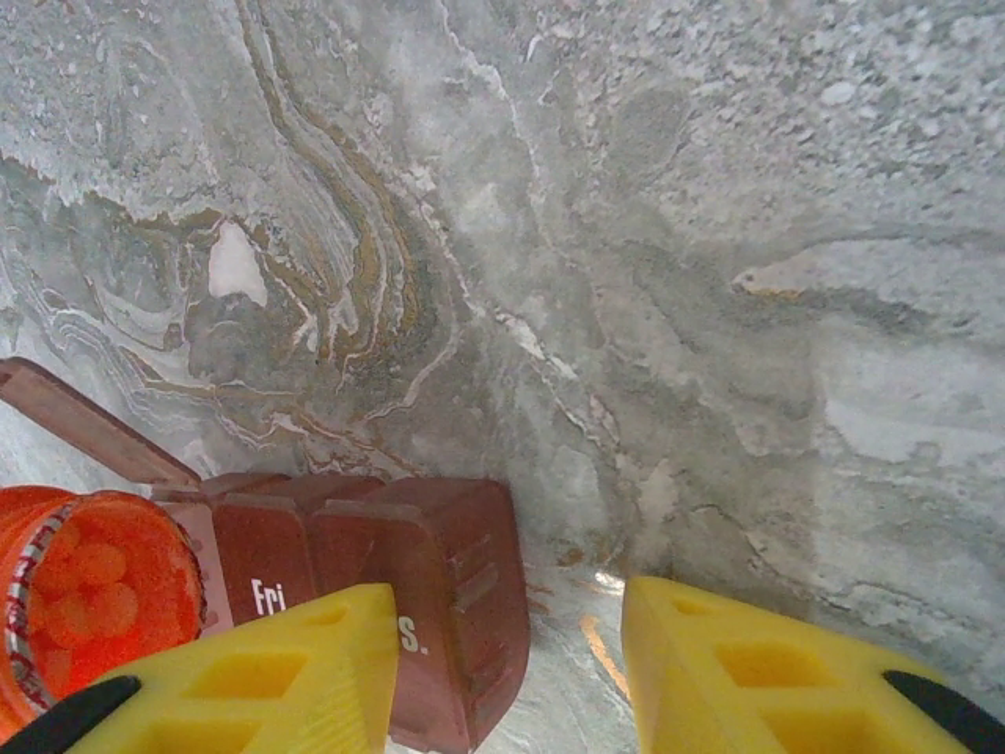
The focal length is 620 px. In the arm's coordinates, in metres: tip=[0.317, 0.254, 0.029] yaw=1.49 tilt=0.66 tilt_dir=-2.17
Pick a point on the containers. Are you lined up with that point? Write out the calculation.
Containers: pixel (432, 566)
Spot straight below the gripper: (555, 576)
Error right in the image ≈ -0.008 m
Error up in the image ≈ 0.008 m
Image right, in the arm's axes = (cos(yaw), sin(yaw)) = (cos(1.49), sin(1.49)) = (0.081, 0.997)
Image up, in the arm's axes = (-sin(yaw), cos(yaw)) = (-0.997, 0.081)
Move = error right × image right + error up × image up = -0.008 × (0.081, 0.997) + 0.008 × (-0.997, 0.081) = (-0.009, -0.007) m
Target = tip + move = (0.317, 0.254) + (-0.009, -0.007) = (0.308, 0.247) m
Distance to move = √((-0.009)² + (-0.007)²) = 0.011 m
Lined up (within 0.02 m)? 0.011 < 0.02, so yes
